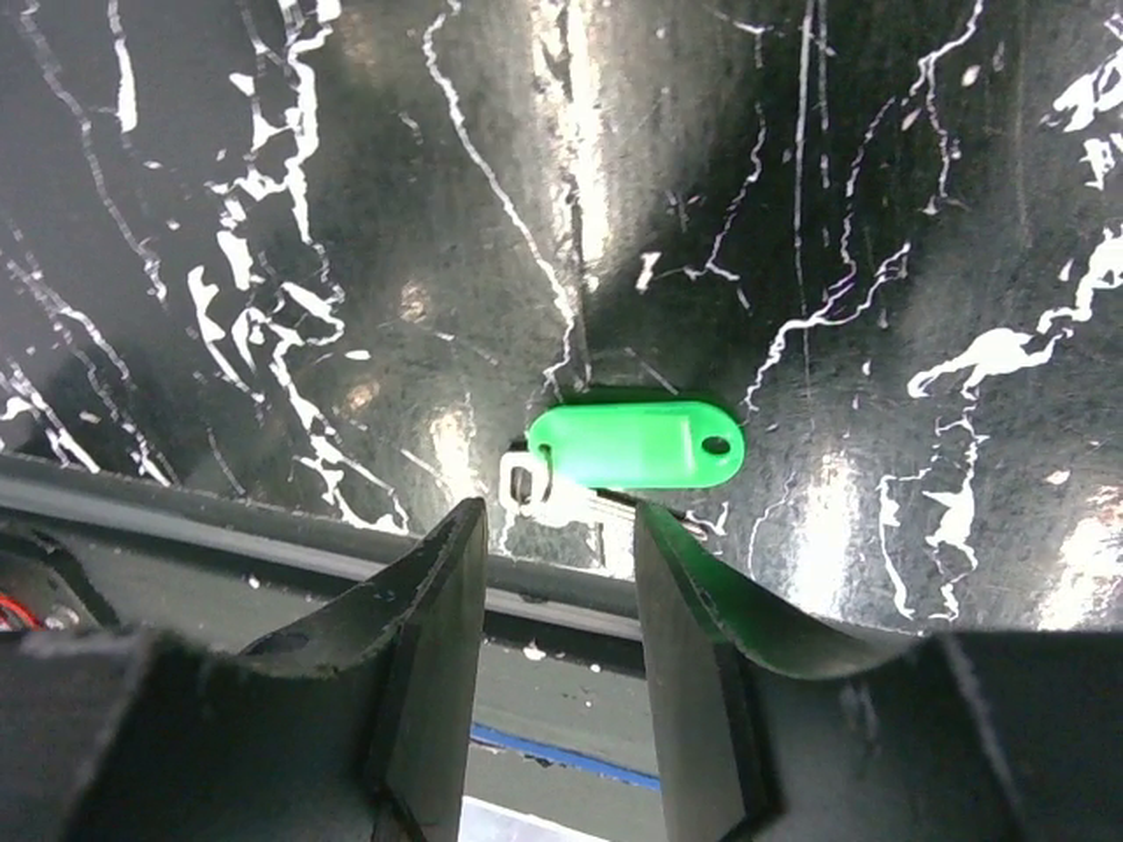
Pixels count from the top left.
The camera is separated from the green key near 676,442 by 15 cm.
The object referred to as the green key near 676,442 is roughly 5 cm long.
